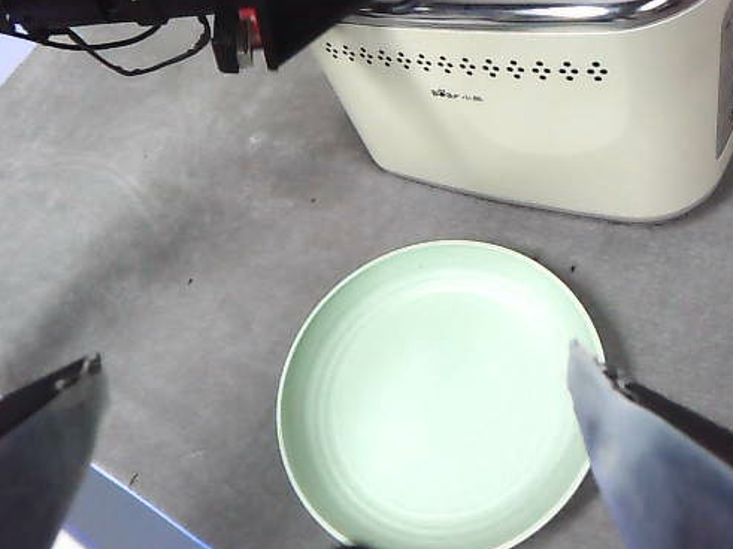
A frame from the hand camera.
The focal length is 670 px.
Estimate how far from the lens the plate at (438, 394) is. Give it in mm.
426
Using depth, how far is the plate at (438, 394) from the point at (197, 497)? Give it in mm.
174
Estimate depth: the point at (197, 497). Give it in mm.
451
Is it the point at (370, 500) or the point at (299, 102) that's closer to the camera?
point at (370, 500)
